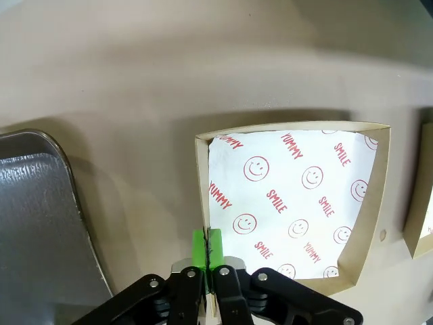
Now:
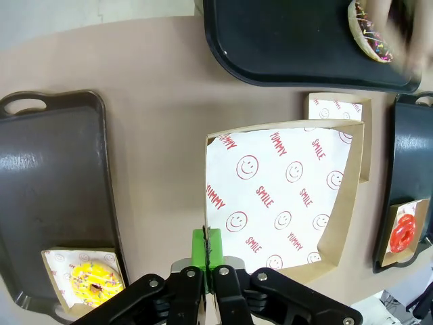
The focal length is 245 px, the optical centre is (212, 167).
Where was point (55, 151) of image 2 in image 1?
[14, 226]
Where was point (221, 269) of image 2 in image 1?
on the gripper
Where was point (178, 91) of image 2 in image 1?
[230, 116]
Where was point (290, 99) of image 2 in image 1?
[409, 126]
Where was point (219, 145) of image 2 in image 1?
moved
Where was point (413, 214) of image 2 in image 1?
out of view
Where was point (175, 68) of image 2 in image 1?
[223, 63]
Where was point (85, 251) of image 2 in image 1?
out of view
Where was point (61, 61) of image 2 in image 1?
out of view
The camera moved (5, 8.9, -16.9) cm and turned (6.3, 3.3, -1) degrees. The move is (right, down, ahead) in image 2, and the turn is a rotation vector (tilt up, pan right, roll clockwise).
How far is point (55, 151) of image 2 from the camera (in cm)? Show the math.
Same point in image 1: (14, 226)
Lens distortion: too large to triangulate
Depth by eye ≈ 31.3 cm
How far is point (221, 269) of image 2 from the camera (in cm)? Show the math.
Same point in image 1: it moves with the camera, so can't triangulate
Depth by eye ≈ 10.0 cm
